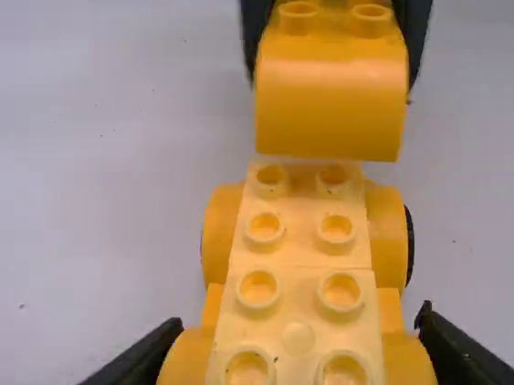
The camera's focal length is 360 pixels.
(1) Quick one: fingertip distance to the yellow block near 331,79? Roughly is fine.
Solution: 0.06 m, roughly.
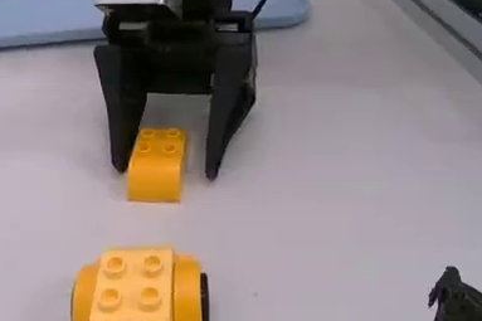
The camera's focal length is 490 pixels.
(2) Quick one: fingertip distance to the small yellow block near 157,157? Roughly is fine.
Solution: 0.20 m, roughly.
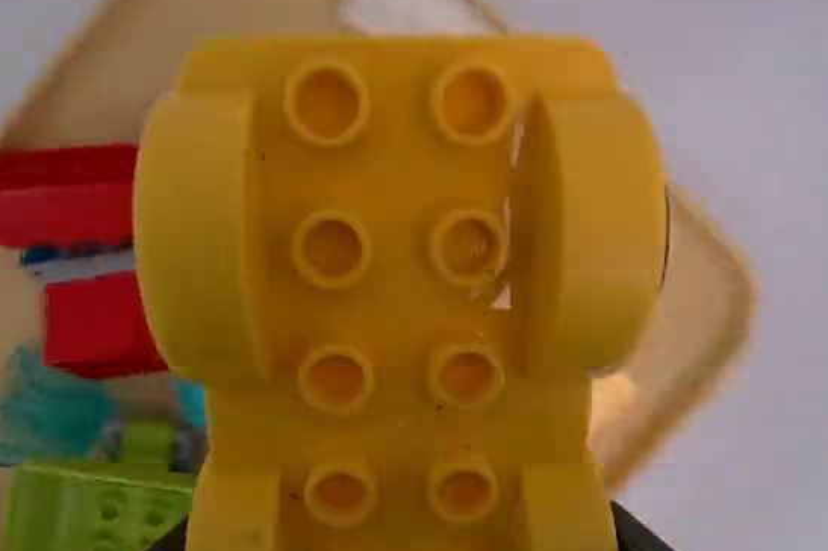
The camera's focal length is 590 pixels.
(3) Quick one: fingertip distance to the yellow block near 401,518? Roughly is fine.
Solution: 0.02 m, roughly.
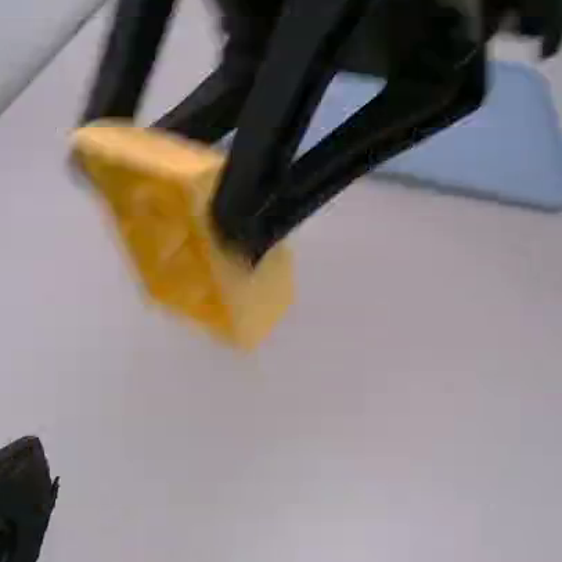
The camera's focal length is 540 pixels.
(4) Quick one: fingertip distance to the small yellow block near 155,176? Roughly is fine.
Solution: 0.06 m, roughly.
